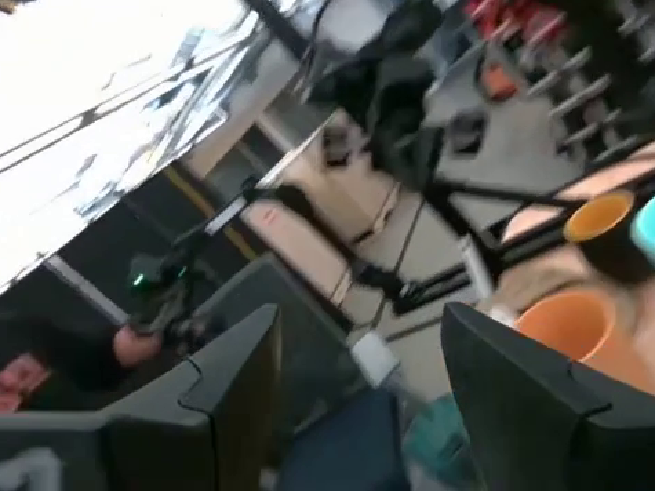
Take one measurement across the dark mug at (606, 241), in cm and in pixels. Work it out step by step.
Real size ≈ 12.3 cm
Edge pixels: (595, 198), (617, 281)
Apparent size = √((617 - 595)² + (281 - 198)²) = 86 px
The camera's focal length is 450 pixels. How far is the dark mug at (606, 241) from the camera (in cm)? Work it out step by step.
Depth = focal length × real size / apparent size = 450 × 12.3 / 86 = 64.4 cm
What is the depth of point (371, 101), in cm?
51.8
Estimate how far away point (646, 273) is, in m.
0.606
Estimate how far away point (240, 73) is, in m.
4.782
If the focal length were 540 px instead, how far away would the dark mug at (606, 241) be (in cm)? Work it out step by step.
Depth = focal length × real size / apparent size = 540 × 12.3 / 86 = 77.2 cm
